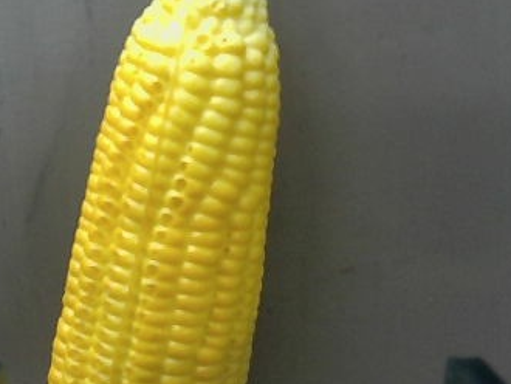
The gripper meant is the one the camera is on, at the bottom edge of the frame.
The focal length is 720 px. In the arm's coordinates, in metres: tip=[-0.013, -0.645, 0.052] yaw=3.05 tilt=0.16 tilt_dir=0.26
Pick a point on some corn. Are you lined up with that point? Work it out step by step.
Corn: pixel (161, 296)
Spot straight below the gripper: (221, 362)
Error right in the picture ≈ -0.014 m
Error up in the picture ≈ 0.018 m
Picture right, in the arm's axes = (cos(yaw), sin(yaw)) = (cos(3.05), sin(3.05)) = (-0.996, 0.091)
Picture up, in the arm's axes = (-sin(yaw), cos(yaw)) = (-0.091, -0.996)
Move = error right * picture right + error up * picture up = -0.014 * (-0.996, 0.091) + 0.018 * (-0.091, -0.996) = (0.012, -0.019) m
Goal = tip + move = (-0.013, -0.645) + (0.012, -0.019) = (-0.001, -0.664) m
Distance to move = sqrt(0.012^2 + (-0.019)^2) = 0.022 m
Lined up (within 0.02 m)? 0.022 >= 0.02, so no
